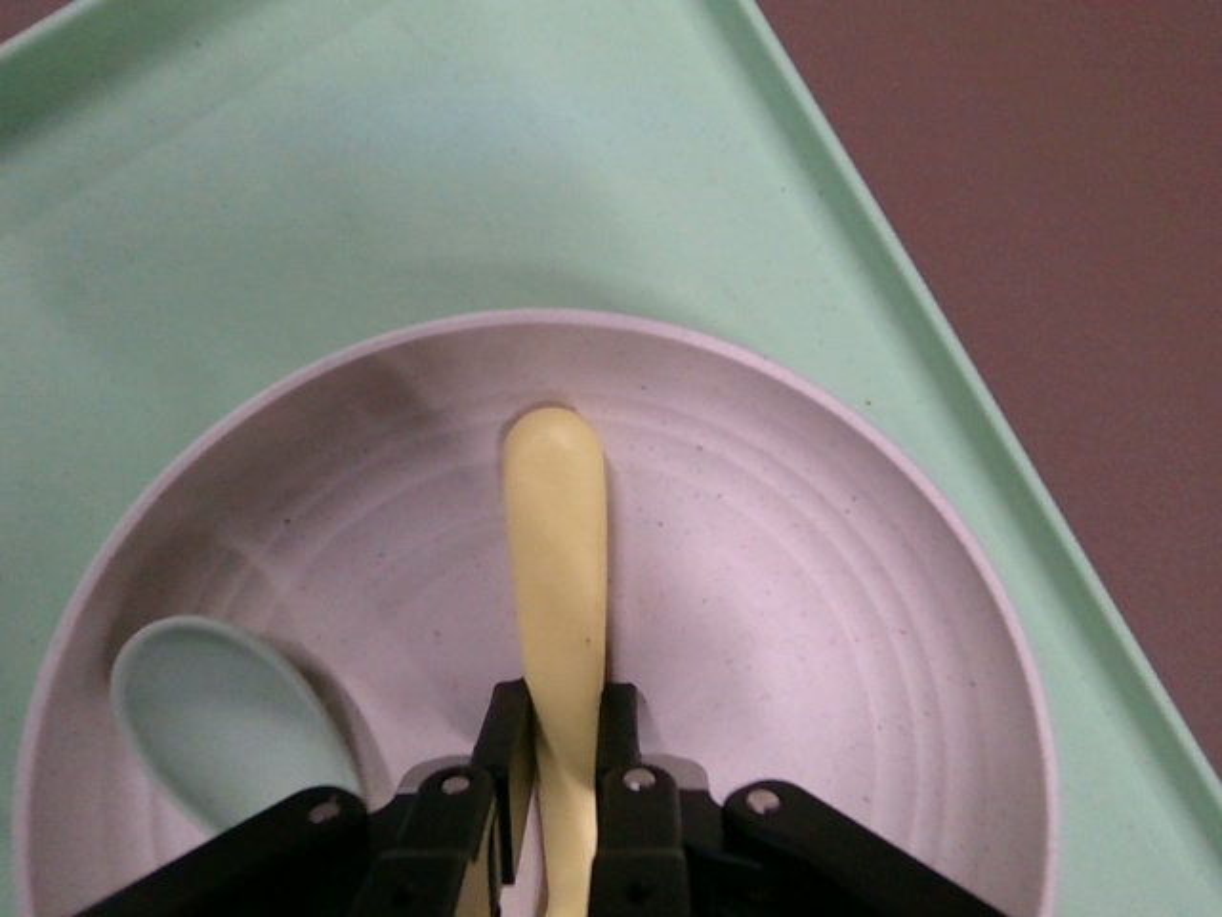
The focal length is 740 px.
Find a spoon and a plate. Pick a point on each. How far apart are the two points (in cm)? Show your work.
Spoon: pixel (218, 715), depth ≈ 14.7 cm
Plate: pixel (816, 631), depth ≈ 16.2 cm
Difference in the image plane ≈ 12.4 cm
Depth difference = 16.2 - 14.7 = 1.5 cm
Straight-line distance = √(difference in the image plane² + depth difference²) = √(12.4² + 1.5²) = 12.5 cm
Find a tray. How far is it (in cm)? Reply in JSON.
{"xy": [249, 190], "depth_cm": 15.9}
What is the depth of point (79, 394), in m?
0.16
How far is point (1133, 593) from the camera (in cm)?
17.3
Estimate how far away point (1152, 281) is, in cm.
17.3
